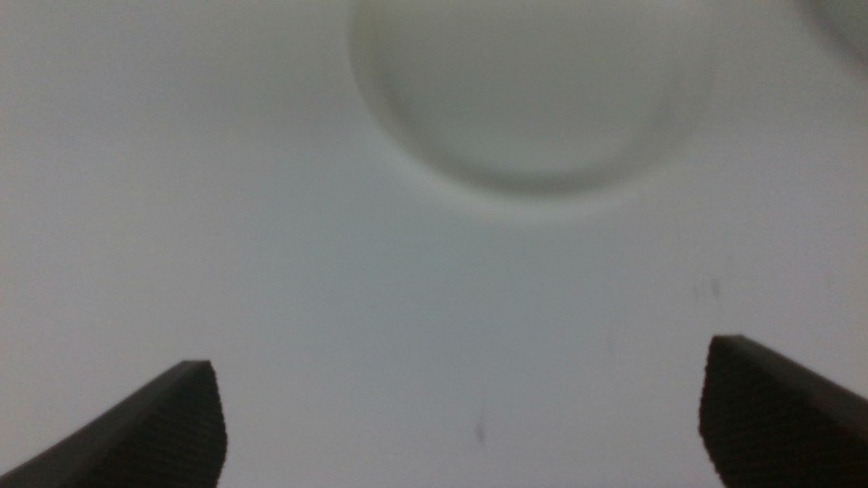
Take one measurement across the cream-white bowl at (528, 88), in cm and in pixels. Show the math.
True span ≈ 16.4 cm
Edge pixels: (369, 106), (701, 106)
Apparent span = 701 - 369 = 332 px
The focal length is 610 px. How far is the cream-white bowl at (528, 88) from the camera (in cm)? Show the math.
Distance from the camera = focal length × true span / apparent span = 610 × 16.4 / 332 = 30.1 cm
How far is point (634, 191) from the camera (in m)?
0.30
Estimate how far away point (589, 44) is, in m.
0.31
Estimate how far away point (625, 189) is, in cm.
29.7
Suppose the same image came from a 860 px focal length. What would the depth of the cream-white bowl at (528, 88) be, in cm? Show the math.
Distance from the camera = focal length × true span / apparent span = 860 × 16.4 / 332 = 42.5 cm
